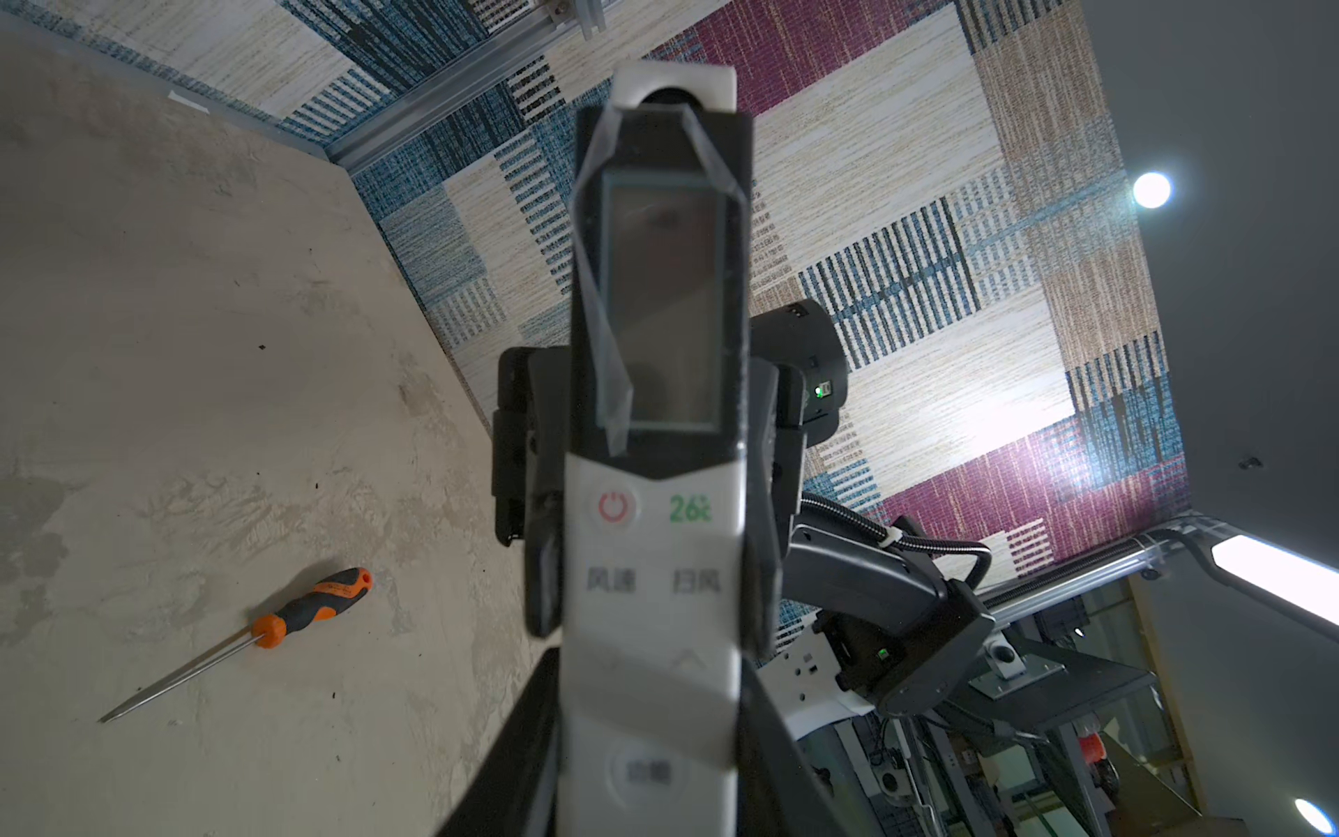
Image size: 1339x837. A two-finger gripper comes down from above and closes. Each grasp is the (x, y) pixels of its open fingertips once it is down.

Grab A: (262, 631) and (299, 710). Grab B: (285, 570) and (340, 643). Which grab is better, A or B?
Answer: B

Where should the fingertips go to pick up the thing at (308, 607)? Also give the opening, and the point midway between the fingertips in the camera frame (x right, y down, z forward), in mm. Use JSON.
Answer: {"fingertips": [[275, 590], [303, 647]], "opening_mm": 40, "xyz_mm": [-234, 133, 310]}

